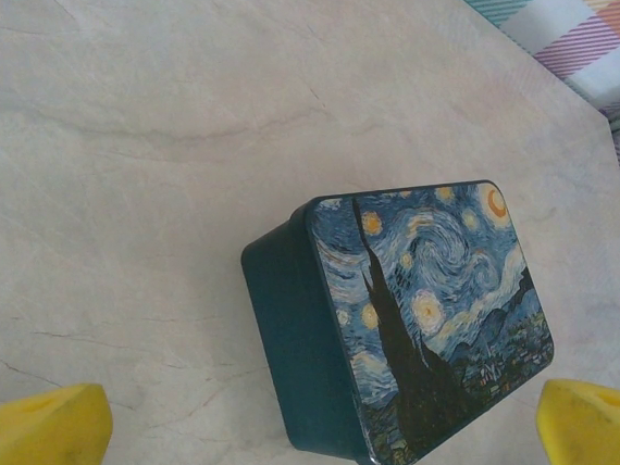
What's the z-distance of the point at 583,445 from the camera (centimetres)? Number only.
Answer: 7.7
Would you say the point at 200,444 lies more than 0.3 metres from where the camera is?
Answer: no
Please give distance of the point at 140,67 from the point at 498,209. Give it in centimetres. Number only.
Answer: 24.4
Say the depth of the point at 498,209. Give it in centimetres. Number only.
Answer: 28.7
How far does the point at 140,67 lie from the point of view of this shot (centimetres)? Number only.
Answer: 25.4
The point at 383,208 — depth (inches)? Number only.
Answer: 8.8
